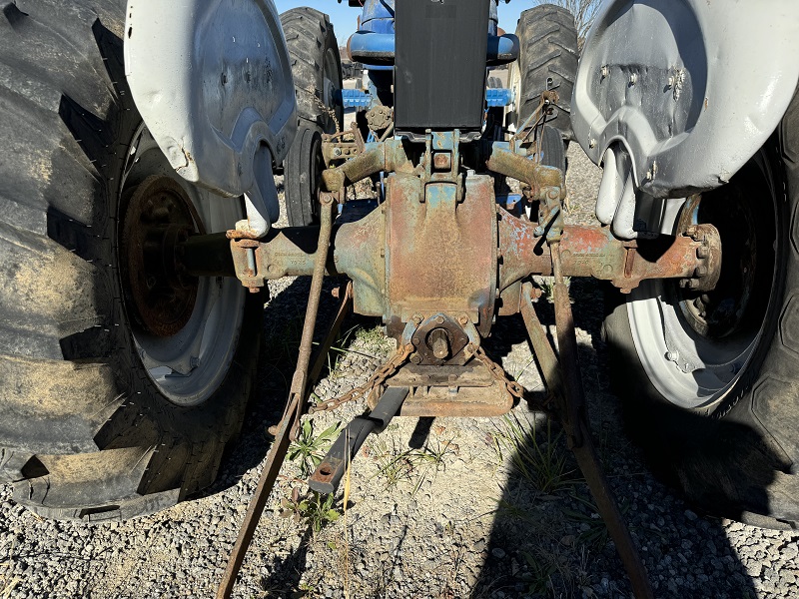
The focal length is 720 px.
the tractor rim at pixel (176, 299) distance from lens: 1.900 m.
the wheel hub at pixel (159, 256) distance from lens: 1.809 m.
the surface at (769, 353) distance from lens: 1.528 m.
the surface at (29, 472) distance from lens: 1.545 m.
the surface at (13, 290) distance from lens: 1.380 m.
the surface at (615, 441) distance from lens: 2.104 m.
